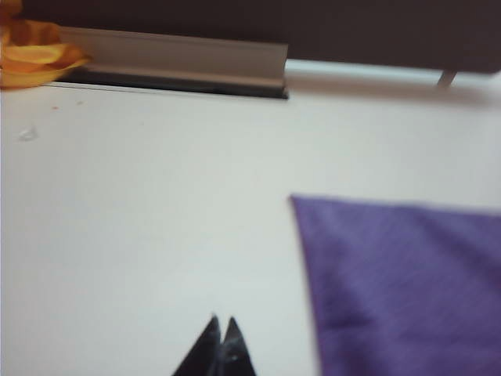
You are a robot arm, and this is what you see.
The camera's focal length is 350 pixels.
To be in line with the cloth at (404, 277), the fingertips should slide twelve centimetres right.
